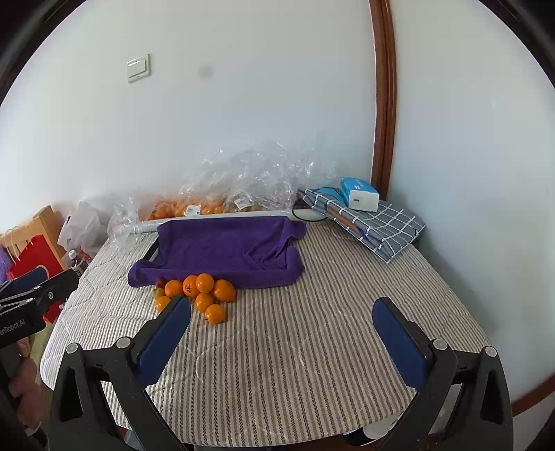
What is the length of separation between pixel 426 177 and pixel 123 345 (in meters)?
0.681

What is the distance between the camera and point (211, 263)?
0.438m

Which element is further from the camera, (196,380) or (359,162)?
(359,162)

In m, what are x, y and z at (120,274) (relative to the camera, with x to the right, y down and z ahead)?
(-0.391, 0.094, 0.410)

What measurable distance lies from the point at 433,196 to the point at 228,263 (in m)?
0.561

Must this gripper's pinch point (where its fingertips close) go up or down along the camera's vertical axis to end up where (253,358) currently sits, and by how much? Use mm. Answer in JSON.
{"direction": "down", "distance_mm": 139}

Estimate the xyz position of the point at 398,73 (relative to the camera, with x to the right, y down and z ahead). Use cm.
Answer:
(38.3, -52.8, 46.9)

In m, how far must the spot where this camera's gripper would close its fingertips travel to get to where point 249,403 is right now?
0.200

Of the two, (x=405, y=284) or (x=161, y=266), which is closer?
(x=405, y=284)

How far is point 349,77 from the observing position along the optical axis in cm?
53.3

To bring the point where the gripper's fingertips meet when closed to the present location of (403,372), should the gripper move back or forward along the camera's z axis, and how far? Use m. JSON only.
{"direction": "back", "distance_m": 0.063}

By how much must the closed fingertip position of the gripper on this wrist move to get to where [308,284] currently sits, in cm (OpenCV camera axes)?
(5.1, 5.5, 26.1)

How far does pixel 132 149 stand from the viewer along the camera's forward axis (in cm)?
56.0

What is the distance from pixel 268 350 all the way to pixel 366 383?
0.492 ft

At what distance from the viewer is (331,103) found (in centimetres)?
58.2

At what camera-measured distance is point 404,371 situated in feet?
0.216

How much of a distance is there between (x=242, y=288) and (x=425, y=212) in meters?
0.538

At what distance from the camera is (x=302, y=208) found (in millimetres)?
612

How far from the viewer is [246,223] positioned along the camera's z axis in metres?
0.540

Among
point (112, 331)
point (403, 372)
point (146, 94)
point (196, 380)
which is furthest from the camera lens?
point (146, 94)

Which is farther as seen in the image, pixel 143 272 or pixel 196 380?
pixel 143 272

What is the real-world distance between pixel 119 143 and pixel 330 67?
74.9 cm

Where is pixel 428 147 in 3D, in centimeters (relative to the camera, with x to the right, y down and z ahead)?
(41.2, -24.7, 45.8)

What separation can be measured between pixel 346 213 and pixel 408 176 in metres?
0.299

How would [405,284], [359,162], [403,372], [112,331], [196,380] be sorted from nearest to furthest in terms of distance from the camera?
1. [403,372]
2. [196,380]
3. [112,331]
4. [405,284]
5. [359,162]

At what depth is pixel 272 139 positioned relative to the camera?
0.628 meters

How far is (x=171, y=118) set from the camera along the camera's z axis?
21.18 inches
